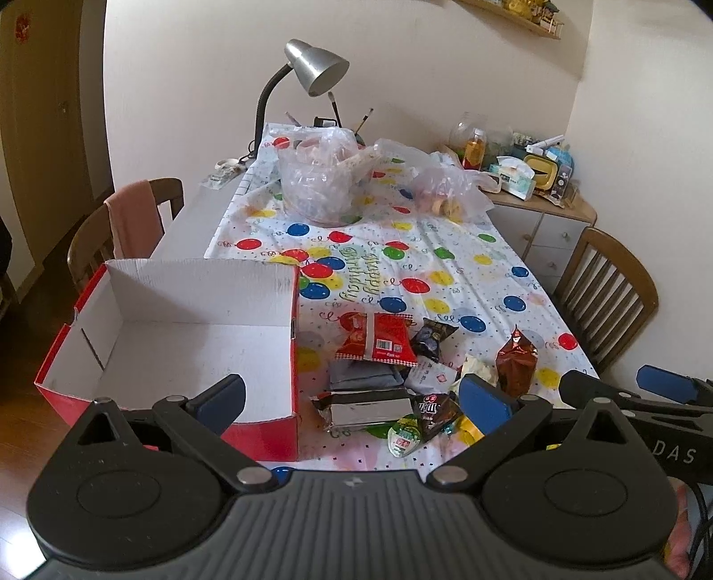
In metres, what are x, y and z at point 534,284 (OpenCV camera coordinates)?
(0.378, -0.026, 0.620)

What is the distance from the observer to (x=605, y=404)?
73mm

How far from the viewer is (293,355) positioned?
0.290 meters

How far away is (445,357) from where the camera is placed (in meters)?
0.449

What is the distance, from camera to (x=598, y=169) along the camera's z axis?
95.2 centimetres

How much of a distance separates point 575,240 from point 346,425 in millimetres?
1157

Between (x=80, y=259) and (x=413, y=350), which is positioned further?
(x=80, y=259)

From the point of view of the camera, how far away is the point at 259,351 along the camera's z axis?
41.3 cm

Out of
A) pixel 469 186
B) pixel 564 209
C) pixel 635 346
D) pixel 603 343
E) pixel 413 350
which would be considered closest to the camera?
pixel 413 350

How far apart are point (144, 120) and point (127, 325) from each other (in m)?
0.879

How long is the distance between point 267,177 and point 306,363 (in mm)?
608

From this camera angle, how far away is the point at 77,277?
1.676 ft

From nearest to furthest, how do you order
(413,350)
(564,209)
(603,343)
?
(413,350), (603,343), (564,209)

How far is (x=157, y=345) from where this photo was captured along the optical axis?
1.283 feet

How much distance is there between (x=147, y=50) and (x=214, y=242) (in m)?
0.822

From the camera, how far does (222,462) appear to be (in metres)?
0.062

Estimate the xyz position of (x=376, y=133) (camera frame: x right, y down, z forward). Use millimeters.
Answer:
(80, -554, 1032)

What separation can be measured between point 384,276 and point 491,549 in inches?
21.22

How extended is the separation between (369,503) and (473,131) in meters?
1.129

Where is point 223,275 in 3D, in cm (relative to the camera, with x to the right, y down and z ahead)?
(-16.0, -2.6, 39.2)

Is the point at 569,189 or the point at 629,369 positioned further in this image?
the point at 569,189

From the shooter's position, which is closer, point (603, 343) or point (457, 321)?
point (457, 321)

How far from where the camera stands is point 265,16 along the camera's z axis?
0.725 metres
